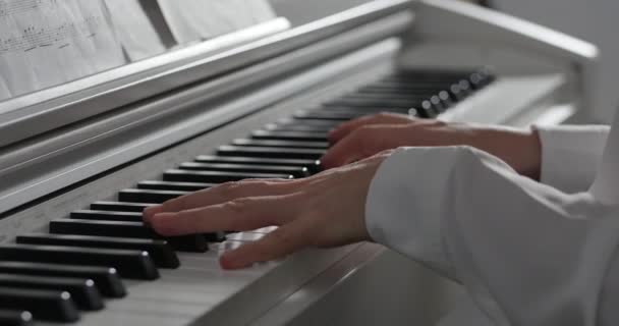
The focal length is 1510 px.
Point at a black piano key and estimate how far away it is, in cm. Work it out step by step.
Pixel: (151, 247)
Edge pixels: (18, 236), (175, 253)
Apparent size = √((175 − 18)² + (253 − 236)²) = 158 px
True size ≈ 8.5 cm
Depth = focal length × true size / apparent size = 1510 × 8.5 / 158 = 81.2 cm
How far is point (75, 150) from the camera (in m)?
0.892
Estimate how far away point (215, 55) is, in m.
1.009
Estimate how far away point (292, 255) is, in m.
0.827
